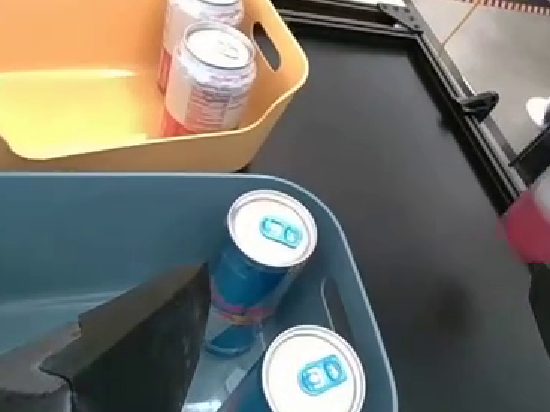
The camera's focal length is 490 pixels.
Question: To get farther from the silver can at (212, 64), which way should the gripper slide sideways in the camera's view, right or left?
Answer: right

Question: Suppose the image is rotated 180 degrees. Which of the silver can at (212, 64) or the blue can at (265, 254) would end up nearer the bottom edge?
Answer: the silver can

